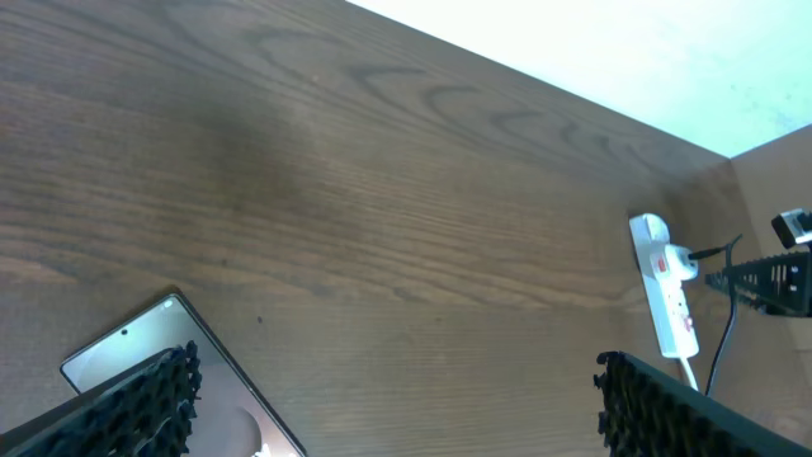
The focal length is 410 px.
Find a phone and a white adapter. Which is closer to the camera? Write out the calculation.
Phone: at (237, 425), depth: about 28.8 cm
White adapter: at (669, 268), depth: about 55.2 cm
Compare the depths: 28.8 < 55.2
Answer: phone
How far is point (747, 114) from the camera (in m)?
0.758
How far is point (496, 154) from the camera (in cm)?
52.9
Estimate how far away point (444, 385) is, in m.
0.387
